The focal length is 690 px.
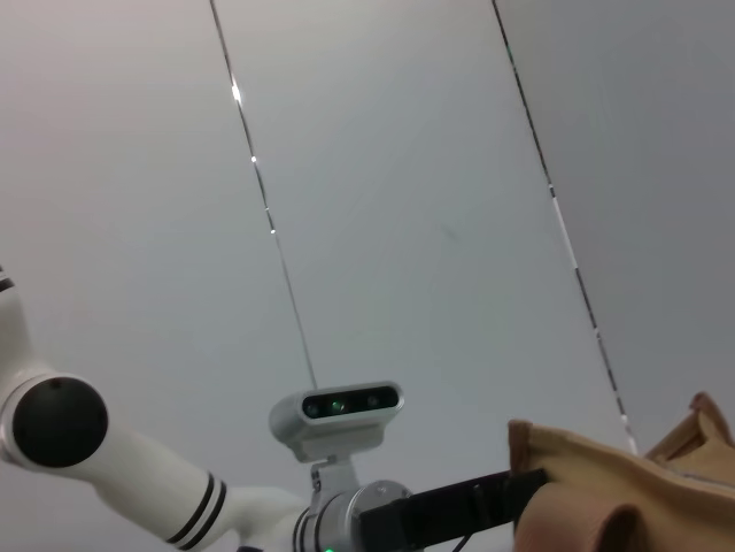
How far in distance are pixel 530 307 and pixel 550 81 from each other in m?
0.331

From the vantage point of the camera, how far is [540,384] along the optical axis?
101.8cm

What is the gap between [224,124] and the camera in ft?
3.212

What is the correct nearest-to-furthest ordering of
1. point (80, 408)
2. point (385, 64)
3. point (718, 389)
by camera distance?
point (80, 408) < point (718, 389) < point (385, 64)

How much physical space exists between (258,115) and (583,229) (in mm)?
495

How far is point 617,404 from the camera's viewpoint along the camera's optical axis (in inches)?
40.75

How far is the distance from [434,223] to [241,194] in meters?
0.282

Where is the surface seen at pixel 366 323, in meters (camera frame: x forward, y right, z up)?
(0.980, -0.012, -0.065)

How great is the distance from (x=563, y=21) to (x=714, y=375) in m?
0.506

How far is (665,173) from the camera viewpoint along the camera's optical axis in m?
0.840

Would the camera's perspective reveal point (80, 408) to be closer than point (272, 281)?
Yes

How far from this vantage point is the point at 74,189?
0.921m

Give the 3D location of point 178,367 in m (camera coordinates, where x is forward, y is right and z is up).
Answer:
(0.912, -0.257, -0.117)

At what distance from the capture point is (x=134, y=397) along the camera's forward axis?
2.924ft

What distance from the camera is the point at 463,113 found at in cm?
106.3

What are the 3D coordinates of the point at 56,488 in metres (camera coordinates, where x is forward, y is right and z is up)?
(0.860, -0.389, -0.257)

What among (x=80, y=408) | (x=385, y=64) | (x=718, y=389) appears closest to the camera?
(x=80, y=408)

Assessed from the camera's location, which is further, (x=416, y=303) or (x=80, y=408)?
(x=416, y=303)

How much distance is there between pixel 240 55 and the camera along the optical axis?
1.000m

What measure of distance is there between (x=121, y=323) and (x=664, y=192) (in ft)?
2.297

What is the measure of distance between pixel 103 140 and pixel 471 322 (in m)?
0.567

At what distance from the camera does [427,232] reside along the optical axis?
1022mm
